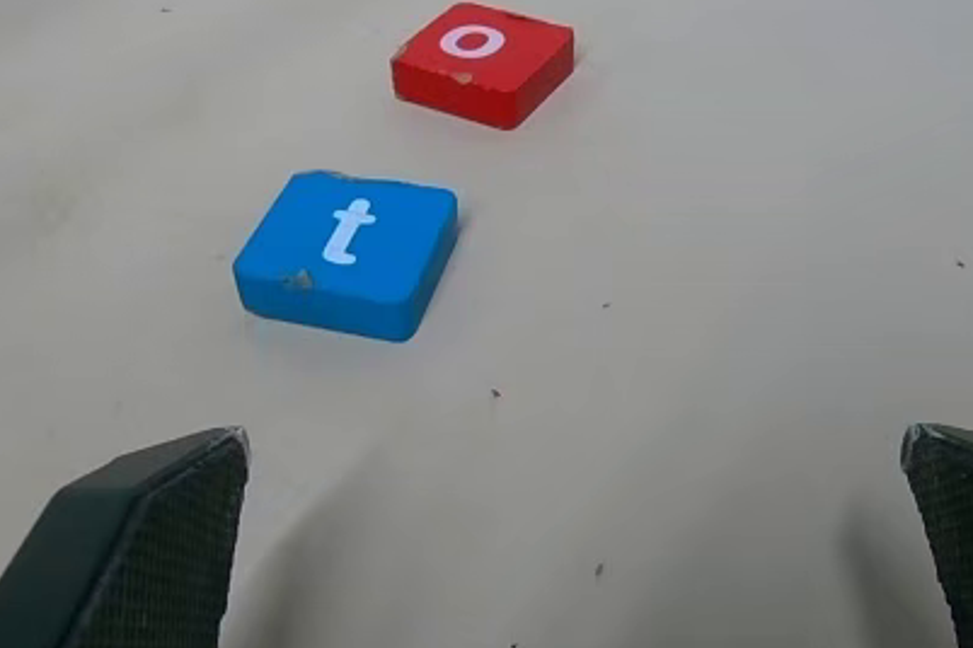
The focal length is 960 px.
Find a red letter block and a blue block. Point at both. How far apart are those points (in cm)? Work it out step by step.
Red letter block: at (482, 66), depth ≈ 19.2 cm
Blue block: at (347, 252), depth ≈ 15.1 cm
Offset in the image plane ≈ 4.7 cm
Depth offset = 19.2 - 15.1 = 4.1 cm
Distance = √(offset in the image plane² + depth offset²) = √(4.7² + 4.1²) = 6.2 cm
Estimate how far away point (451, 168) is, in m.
0.18
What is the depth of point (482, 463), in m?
0.13
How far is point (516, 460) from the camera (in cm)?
13.3
